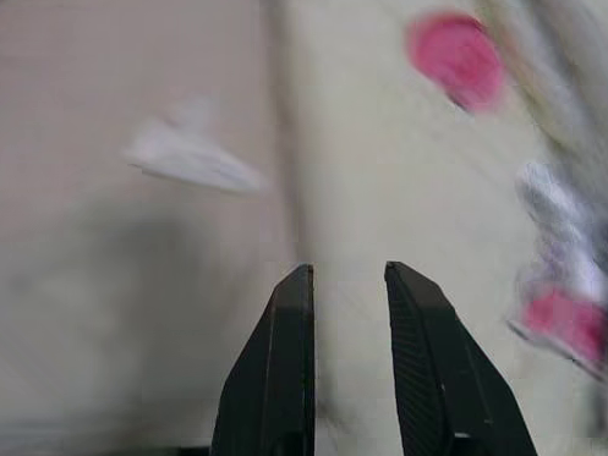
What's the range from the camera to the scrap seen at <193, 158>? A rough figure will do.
13 inches.
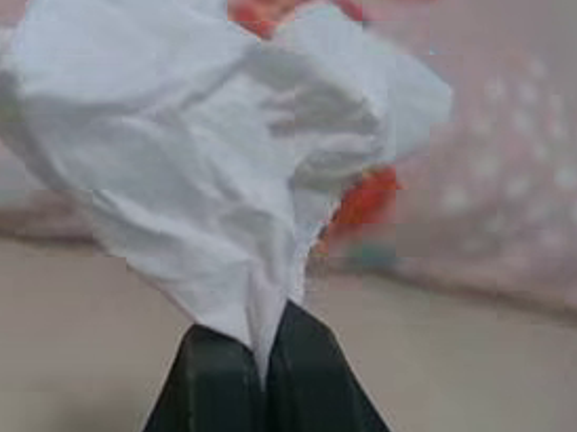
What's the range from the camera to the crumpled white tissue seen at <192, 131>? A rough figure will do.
4 inches.
